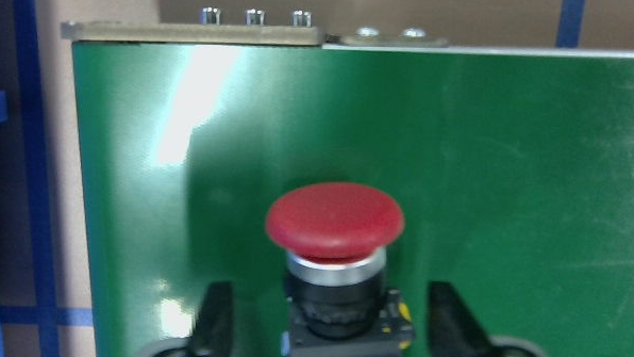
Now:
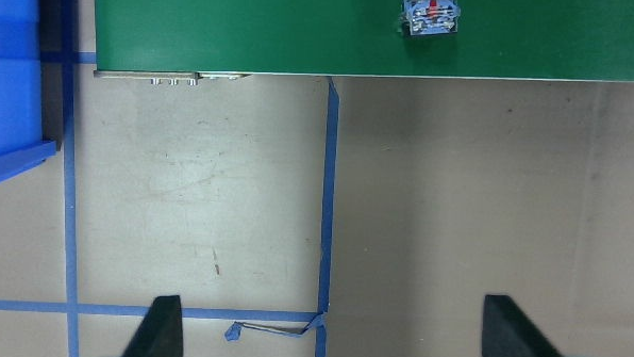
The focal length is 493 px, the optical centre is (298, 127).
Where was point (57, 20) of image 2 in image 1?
[27, 257]
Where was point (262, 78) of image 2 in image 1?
hidden
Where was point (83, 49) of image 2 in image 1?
[74, 304]
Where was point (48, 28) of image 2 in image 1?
[10, 269]
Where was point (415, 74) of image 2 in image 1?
out of view
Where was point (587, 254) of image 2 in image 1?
out of view
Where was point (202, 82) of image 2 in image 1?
hidden
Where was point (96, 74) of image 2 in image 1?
out of view
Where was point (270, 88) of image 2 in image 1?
out of view
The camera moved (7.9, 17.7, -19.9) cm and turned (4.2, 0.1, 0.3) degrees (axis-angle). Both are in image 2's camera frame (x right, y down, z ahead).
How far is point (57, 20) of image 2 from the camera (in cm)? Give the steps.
Same point in image 1: (27, 257)
Lens distortion: small
Corrected for the turn = (27, 257) rotated by (-4.2, -0.1, -0.3) degrees = (21, 298)
Shift in y = 298 - 20 = 278 px
Pixels from centre = 298 - 127 = 171 px
Depth = (focal length * move down - pixels from centre * move ahead) / shift = (493 * 17.7 - 171 * (-19.9)) / 278 = (8726.1 - (-3402.9)) / 278 = 12129 / 278 = 43.6 cm
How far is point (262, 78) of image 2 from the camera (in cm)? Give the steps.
Same point in image 1: hidden, so can't triangulate
Estimated depth: about 44.4 cm
